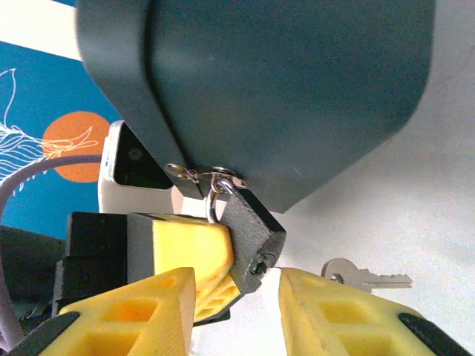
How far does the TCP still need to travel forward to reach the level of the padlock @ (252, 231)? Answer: 1.9 centimetres from the fingertips.
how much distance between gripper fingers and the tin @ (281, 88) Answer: I estimate 6.1 centimetres.
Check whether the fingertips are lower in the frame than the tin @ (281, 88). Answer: Yes.
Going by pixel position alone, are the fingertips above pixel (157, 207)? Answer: No.
